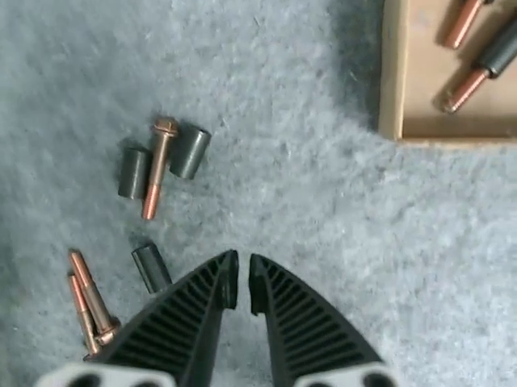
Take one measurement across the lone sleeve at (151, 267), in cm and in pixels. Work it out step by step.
True size ≈ 1.8 cm
Edges: (140, 272), (163, 262)
Apparent size = √((163 - 140)² + (272 - 262)²) = 25 px
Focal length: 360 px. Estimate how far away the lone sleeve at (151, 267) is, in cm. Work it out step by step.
Distance = focal length × true size / apparent size = 360 × 1.8 / 25 = 25.9 cm
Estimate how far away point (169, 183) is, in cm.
26.0
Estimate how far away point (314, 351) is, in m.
0.086
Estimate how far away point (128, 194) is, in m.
0.253
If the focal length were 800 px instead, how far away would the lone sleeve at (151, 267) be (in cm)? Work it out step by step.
Distance = focal length × true size / apparent size = 800 × 1.8 / 25 = 57.6 cm
